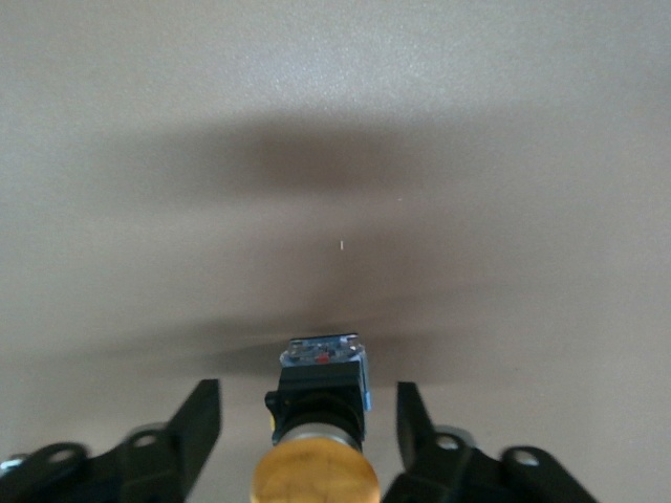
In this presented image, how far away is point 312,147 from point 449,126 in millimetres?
55

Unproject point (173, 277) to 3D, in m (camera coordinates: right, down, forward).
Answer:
(-0.074, 0.011, 0.181)

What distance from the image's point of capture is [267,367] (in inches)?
7.64

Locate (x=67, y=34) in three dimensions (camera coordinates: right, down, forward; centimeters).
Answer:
(-10.2, -8.3, 15.2)

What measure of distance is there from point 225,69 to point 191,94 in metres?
0.02

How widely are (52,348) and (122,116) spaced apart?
0.12 meters

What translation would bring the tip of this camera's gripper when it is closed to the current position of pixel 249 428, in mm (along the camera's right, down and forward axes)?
(-34, 29, 41)

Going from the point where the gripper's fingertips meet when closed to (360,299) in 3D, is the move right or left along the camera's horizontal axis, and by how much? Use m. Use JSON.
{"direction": "right", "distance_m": 0.021}

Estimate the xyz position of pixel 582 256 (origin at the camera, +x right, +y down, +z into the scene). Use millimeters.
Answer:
(107, 1, 177)

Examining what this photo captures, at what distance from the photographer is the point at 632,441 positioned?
20.5 centimetres

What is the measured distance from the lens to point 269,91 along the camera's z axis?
0.16 metres

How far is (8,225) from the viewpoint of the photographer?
0.571ft

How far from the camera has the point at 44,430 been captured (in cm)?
20.5

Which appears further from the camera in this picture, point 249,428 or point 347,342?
point 249,428

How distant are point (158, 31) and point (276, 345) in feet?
0.45

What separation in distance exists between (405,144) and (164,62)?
0.324 feet

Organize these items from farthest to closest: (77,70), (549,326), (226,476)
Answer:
(226,476) > (549,326) > (77,70)

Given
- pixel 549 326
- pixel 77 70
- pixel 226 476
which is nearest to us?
pixel 77 70

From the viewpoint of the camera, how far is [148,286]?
182 millimetres

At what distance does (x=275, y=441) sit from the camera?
138 mm

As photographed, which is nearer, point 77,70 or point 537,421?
point 77,70

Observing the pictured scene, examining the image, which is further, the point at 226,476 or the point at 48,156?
the point at 226,476

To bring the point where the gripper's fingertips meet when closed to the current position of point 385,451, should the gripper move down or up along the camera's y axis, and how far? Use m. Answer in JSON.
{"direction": "down", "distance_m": 0.042}

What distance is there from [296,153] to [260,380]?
10.9cm

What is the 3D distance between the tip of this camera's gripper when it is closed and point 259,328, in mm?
43

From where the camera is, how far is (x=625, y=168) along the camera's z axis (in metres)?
0.17

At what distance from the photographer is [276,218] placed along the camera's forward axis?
0.17 m
